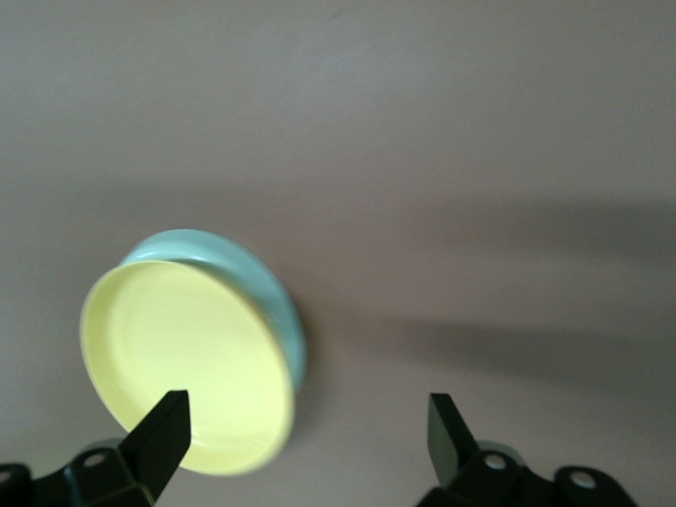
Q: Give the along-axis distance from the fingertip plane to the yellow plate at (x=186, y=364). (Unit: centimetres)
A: 16.3 cm
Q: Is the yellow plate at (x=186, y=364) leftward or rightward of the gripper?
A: left
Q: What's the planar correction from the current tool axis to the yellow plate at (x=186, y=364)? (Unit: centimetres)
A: 11.3 cm left, 4.9 cm down
